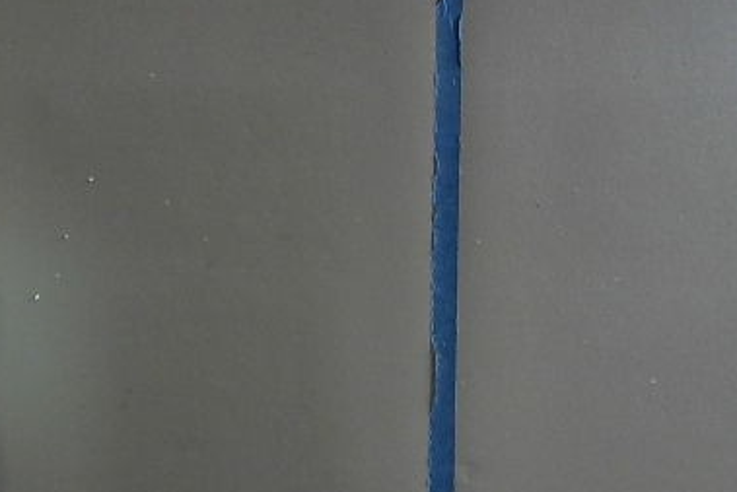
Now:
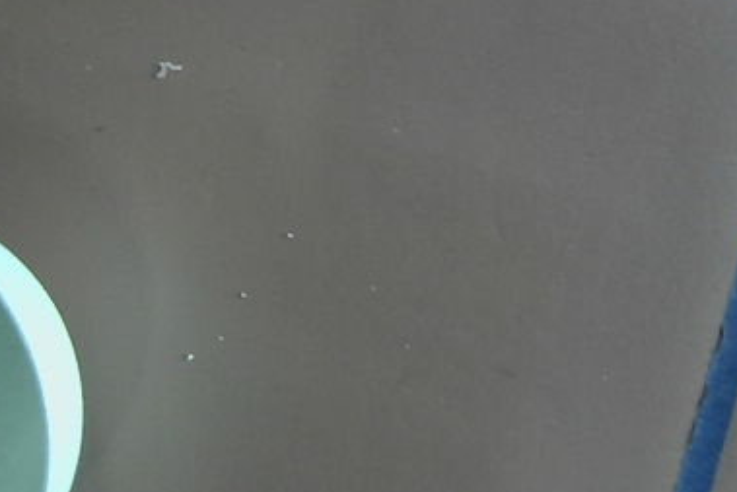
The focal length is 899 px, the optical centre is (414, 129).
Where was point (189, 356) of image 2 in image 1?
[36, 296]
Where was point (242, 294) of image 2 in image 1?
[65, 235]
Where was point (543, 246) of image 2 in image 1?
[288, 132]
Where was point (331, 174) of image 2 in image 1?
[111, 121]
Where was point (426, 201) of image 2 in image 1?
[190, 122]
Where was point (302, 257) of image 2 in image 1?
[105, 193]
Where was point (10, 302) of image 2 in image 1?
out of view
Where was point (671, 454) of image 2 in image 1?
[424, 262]
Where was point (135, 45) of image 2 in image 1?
out of view
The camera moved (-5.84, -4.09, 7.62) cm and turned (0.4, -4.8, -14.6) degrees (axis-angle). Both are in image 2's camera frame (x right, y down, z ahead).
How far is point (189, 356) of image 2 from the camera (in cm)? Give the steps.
Same point in image 1: (36, 296)
Lens distortion: small
Without the rotation = (36, 296) rotated by (-0.4, 4.8, 14.6) degrees = (91, 209)
Parallax in y = 209 - 356 = -147 px
Pixels from centre = 209 - 129 = 80 px
Depth = (focal length × move down - pixels from centre × move ahead) / parallax = (899 × (-4.09) - 80 × 7.62) / (-147) = (-3676.91 - 609.6) / (-147) = -4286.51 / (-147) = 29.2 cm
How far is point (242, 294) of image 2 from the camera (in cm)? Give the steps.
Same point in image 1: (65, 235)
Lens distortion: small
Without the rotation = (65, 235) rotated by (-0.4, 4.8, 14.6) degrees = (133, 159)
Parallax in y = 159 - 294 = -135 px
Pixels from centre = 159 - 129 = 30 px
Depth = (focal length × move down - pixels from centre × move ahead) / parallax = (899 × (-4.09) - 30 × 7.62) / (-135) = (-3676.91 - 228.6) / (-135) = -3905.51 / (-135) = 28.9 cm
